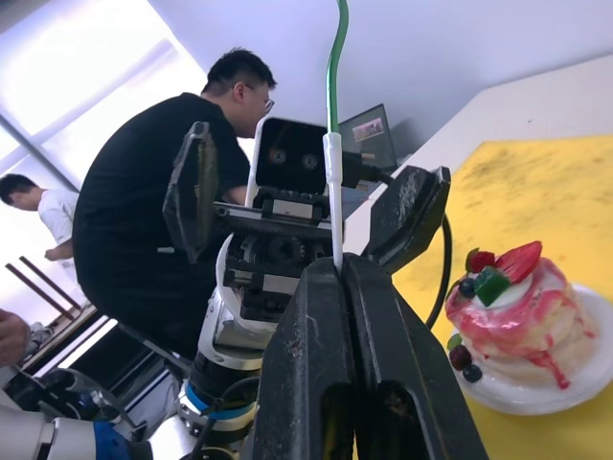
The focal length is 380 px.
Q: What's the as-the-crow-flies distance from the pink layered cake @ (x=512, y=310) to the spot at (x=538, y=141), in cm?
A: 37.8 centimeters
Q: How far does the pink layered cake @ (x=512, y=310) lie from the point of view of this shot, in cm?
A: 23.4 centimeters
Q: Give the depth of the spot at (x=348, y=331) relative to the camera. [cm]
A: 6.8 centimeters
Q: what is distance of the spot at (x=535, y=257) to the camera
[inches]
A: 9.3 inches
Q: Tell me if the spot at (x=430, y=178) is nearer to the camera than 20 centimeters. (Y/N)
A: Y
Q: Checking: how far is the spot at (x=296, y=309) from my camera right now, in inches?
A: 2.9 inches
